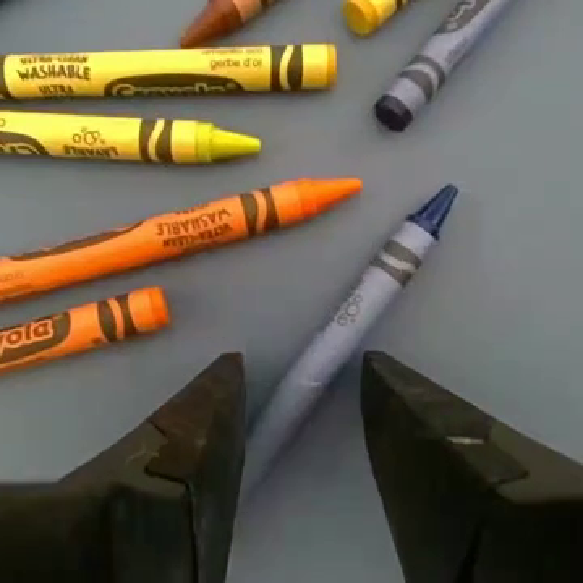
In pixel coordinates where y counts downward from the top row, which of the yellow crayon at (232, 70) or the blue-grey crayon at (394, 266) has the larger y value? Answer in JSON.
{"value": "the blue-grey crayon"}
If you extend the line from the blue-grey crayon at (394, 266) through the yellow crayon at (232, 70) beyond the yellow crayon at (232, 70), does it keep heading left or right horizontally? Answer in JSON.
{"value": "left"}
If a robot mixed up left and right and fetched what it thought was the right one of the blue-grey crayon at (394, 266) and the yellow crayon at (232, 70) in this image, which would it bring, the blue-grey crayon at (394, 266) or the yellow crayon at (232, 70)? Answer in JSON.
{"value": "the yellow crayon"}
